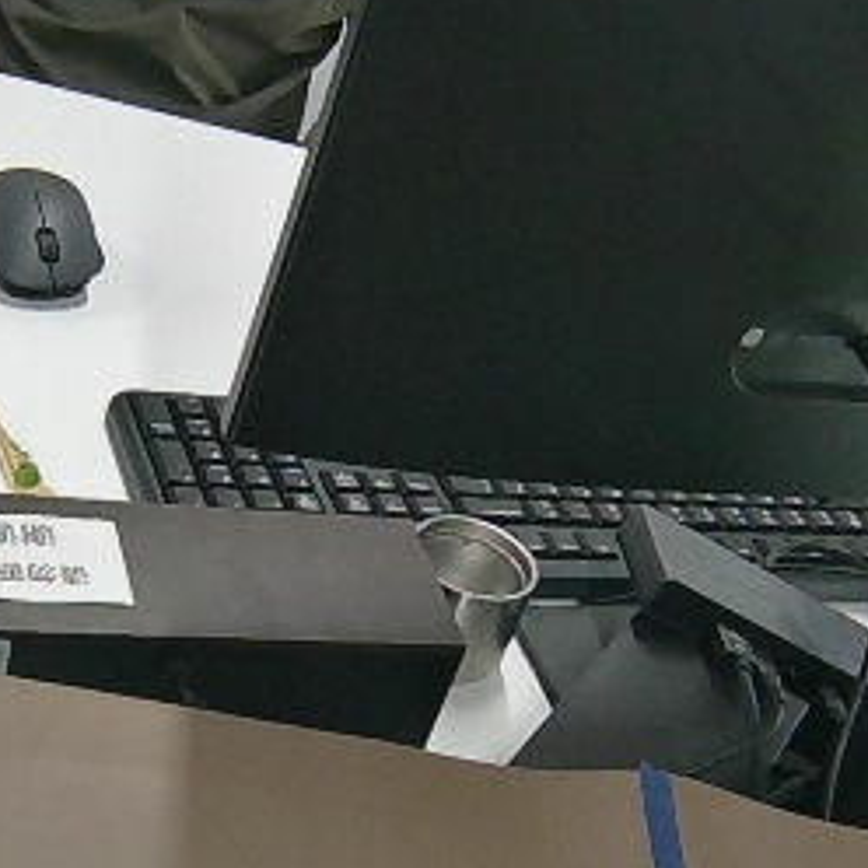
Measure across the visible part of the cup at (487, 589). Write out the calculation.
Real size: about 6.3 cm
Endpoints: (468, 514), (503, 650)
Apparent size = sqrt((503 - 468)^2 + (650 - 514)^2) = 140 px
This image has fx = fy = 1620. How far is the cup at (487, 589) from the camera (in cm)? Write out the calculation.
Depth = focal length * real size / apparent size = 1620 * 6.3 / 140 = 72.9 cm
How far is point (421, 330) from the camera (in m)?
0.539
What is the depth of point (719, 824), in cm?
51.6
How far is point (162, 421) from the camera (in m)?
0.774
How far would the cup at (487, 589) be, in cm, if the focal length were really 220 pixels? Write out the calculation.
Depth = focal length * real size / apparent size = 220 * 6.3 / 140 = 9.9 cm
